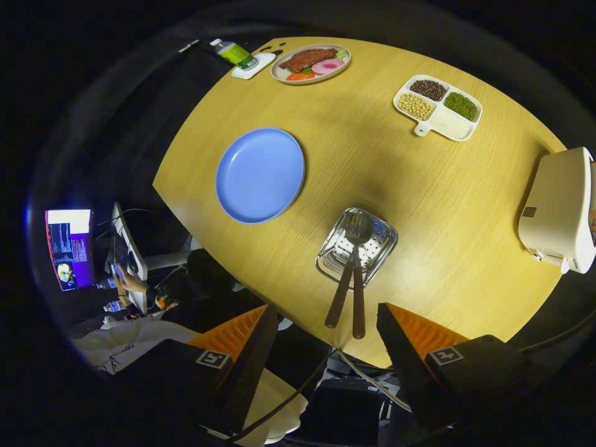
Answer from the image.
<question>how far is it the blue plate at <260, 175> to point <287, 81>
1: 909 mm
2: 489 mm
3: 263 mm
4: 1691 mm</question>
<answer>3</answer>
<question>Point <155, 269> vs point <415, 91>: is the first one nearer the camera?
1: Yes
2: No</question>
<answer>2</answer>
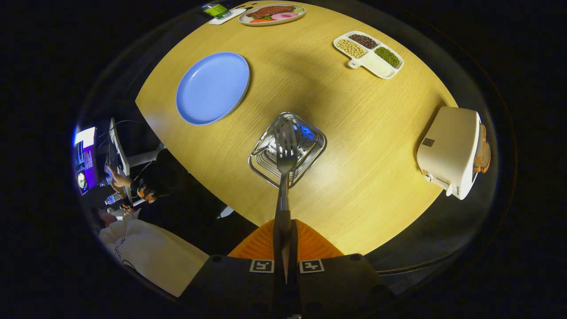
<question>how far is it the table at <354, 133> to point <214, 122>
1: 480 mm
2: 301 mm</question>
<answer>2</answer>
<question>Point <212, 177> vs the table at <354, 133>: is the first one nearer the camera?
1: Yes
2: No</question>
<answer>2</answer>
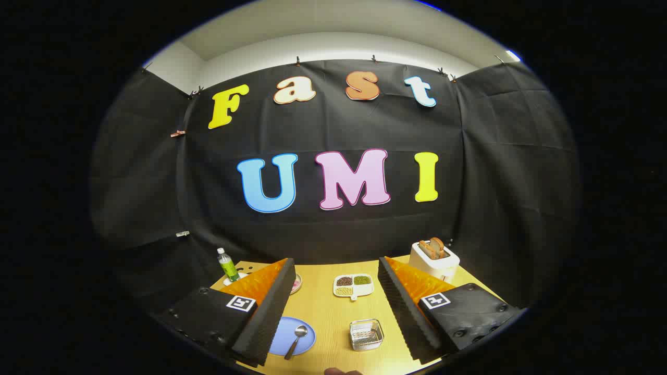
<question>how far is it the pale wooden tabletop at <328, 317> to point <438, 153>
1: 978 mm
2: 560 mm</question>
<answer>1</answer>
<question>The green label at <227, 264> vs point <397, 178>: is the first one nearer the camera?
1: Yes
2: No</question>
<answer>1</answer>
